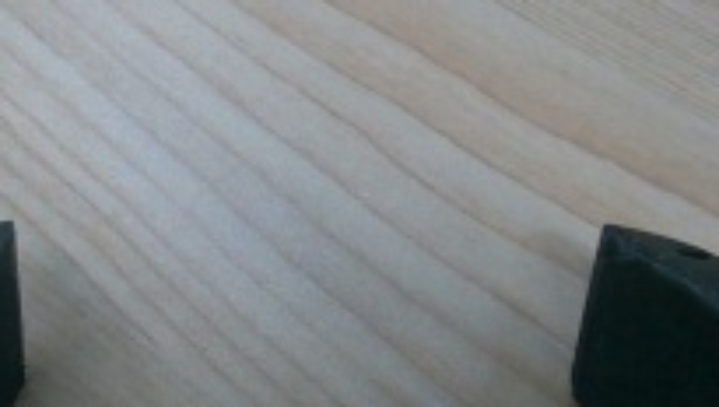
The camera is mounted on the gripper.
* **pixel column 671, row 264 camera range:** 8 cm.
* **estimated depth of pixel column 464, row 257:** 12 cm.
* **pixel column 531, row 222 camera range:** 12 cm.
